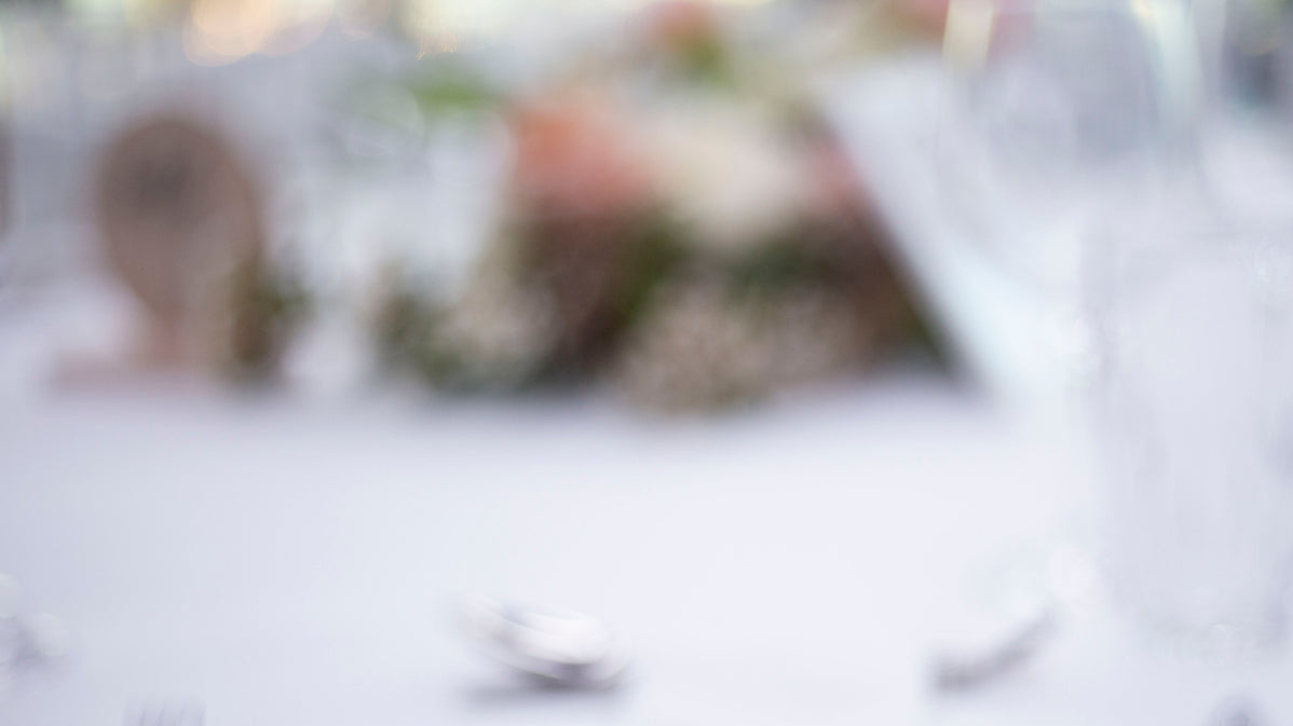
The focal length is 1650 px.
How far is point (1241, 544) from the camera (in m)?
0.530
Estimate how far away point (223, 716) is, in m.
0.515
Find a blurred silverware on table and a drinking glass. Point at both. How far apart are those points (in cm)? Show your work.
Blurred silverware on table: at (546, 643), depth ≈ 53.2 cm
Drinking glass: at (1206, 426), depth ≈ 52.8 cm
Offset across the image ≈ 22.3 cm
Depth offset = 53.2 − 52.8 = 0.4 cm
Straight-line distance = √(offset across the image² + depth offset²) = √(22.3² + 0.4²) = 22.3 cm
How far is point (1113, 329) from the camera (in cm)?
51.9
